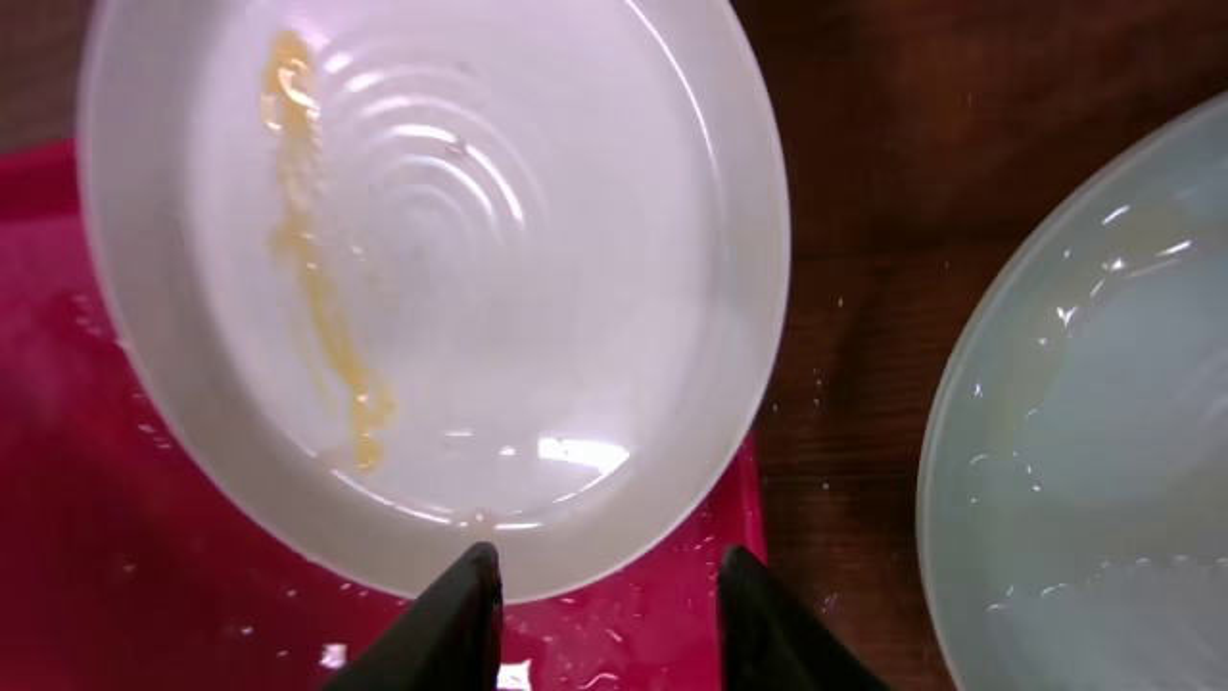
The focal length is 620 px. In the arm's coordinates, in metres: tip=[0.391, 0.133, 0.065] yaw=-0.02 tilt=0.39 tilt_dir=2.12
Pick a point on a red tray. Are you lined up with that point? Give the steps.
Red tray: pixel (160, 597)
Where the gripper would land: (658, 467)
Gap right in the picture: about -0.179 m
Gap up in the picture: about -0.067 m
Picture right, in the arm's axes = (cos(yaw), sin(yaw)) = (cos(-0.02), sin(-0.02)) = (1.000, -0.020)
Picture up, in the arm's axes = (-sin(yaw), cos(yaw)) = (0.020, 1.000)
Move = gap right * picture right + gap up * picture up = -0.179 * (1.000, -0.020) + (-0.067) * (0.020, 1.000) = (-0.180, -0.063) m
New position = tip + move = (0.391, 0.133) + (-0.180, -0.063) = (0.211, 0.070) m
Length of the move = sqrt((-0.180)^2 + (-0.063)^2) = 0.191 m
Lined up (within 0.02 m)? 0.191 >= 0.02, so no
